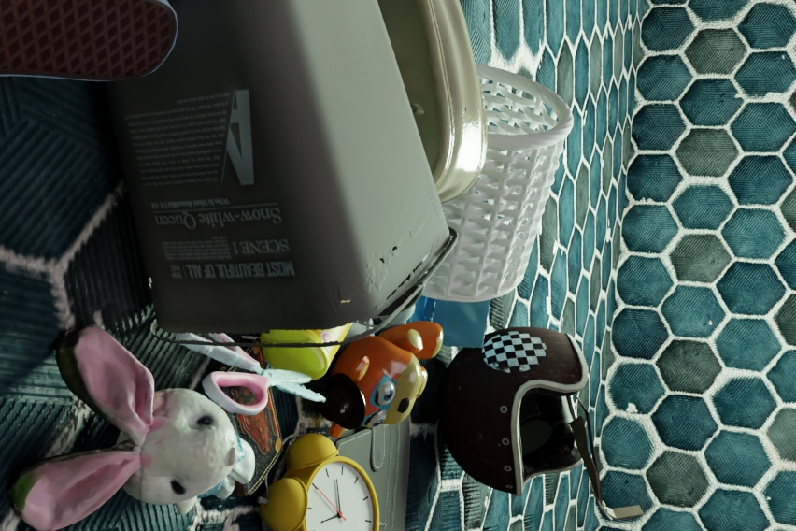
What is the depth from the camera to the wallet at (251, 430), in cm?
73.9
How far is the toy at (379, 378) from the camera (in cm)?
90.3
